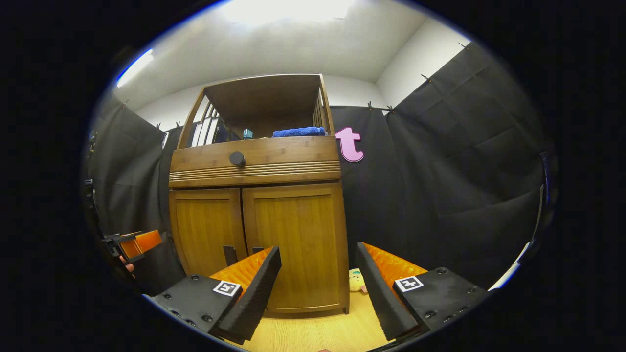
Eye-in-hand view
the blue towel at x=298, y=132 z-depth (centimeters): 45.9
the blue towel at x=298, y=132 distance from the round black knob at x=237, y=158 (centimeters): 20.5
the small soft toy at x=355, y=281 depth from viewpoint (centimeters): 59.1
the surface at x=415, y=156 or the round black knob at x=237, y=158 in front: round black knob at x=237, y=158
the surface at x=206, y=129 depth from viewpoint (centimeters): 46.7
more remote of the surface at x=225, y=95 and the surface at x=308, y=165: surface at x=225, y=95
